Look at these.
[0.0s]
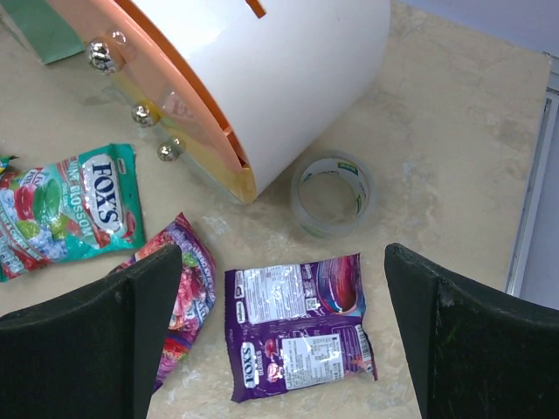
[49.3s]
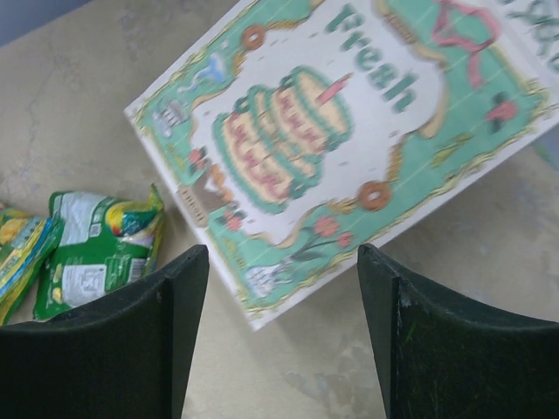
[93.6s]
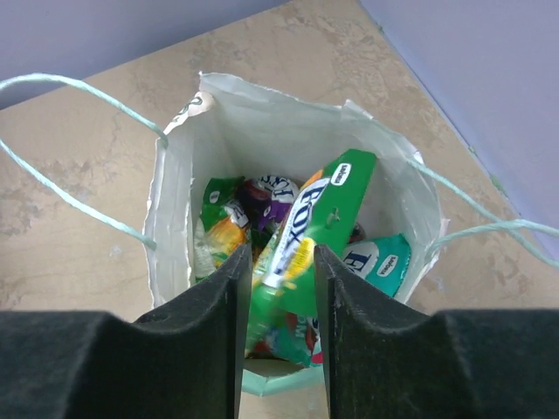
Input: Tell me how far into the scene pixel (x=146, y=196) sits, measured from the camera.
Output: 50.9 centimetres
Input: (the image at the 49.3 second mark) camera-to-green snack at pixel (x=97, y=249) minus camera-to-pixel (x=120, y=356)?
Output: 24.4 centimetres
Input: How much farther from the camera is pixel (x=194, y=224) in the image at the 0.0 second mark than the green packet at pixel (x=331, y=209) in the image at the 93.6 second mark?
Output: 18.3 centimetres
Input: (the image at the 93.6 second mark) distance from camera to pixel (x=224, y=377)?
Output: 8.3 centimetres
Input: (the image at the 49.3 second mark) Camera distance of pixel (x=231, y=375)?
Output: 32.9 centimetres
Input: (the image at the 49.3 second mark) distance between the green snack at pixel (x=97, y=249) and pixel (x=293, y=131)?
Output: 21.6 centimetres
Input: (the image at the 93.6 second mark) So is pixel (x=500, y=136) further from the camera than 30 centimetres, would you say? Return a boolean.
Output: true
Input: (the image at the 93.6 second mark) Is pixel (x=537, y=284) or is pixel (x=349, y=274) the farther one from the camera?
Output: pixel (x=537, y=284)
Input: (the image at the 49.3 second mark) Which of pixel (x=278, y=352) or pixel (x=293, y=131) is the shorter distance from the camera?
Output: pixel (x=293, y=131)
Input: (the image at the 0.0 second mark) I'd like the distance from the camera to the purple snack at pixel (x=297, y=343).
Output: 35.3 centimetres
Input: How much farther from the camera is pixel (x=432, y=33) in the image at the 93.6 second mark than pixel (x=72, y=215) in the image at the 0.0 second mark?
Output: 13.2 centimetres
